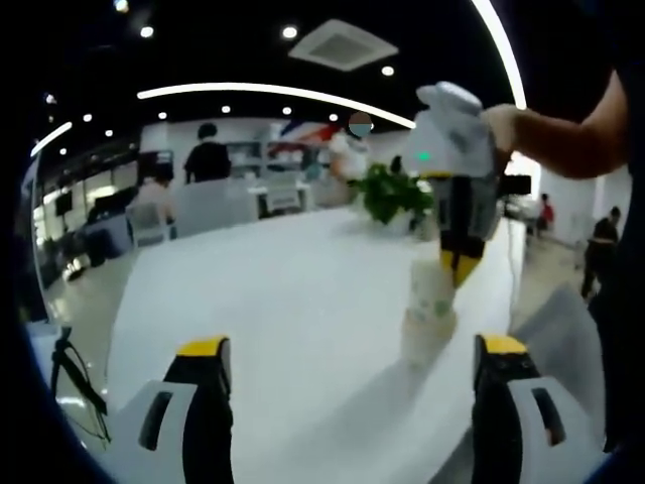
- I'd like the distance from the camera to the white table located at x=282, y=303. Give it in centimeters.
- 45.0 centimeters
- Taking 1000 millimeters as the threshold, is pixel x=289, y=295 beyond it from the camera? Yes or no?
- No
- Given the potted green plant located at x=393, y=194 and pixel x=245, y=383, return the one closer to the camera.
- Pixel x=245, y=383
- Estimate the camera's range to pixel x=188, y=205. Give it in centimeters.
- 88.0 centimeters
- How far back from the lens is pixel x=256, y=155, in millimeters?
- 4586 millimeters
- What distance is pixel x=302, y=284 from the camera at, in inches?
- 20.7 inches
